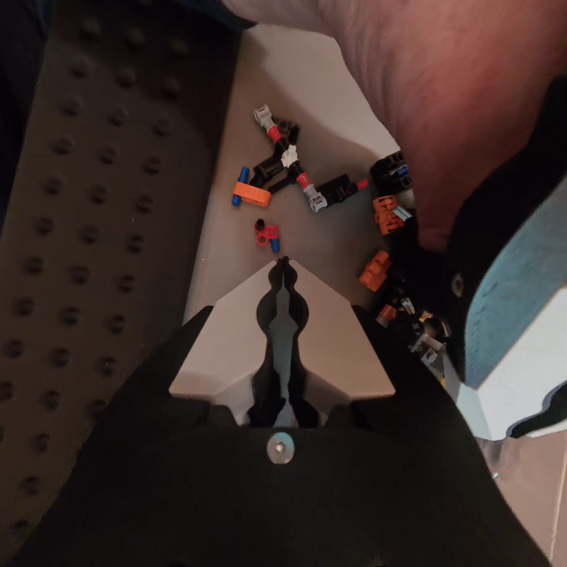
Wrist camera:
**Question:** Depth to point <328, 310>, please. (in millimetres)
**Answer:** About 93 millimetres.

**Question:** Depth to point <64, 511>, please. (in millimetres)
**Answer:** About 44 millimetres.

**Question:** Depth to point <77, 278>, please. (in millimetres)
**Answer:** About 124 millimetres.

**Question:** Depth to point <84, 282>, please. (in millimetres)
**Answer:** About 124 millimetres.

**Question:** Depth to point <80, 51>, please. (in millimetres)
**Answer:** About 126 millimetres.

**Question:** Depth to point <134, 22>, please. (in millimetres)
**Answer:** About 129 millimetres.

